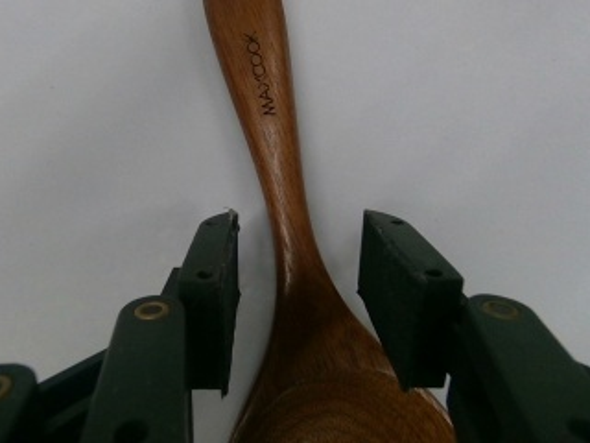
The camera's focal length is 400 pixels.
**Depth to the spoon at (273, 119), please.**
117 millimetres

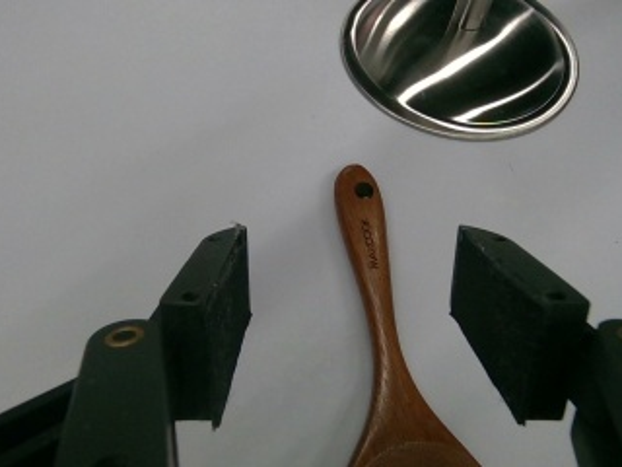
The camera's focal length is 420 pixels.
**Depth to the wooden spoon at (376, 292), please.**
189 millimetres

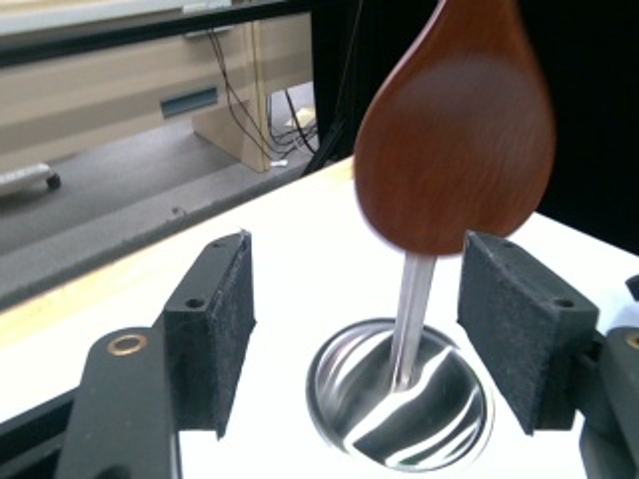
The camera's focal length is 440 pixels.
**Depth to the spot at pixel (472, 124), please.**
187 millimetres

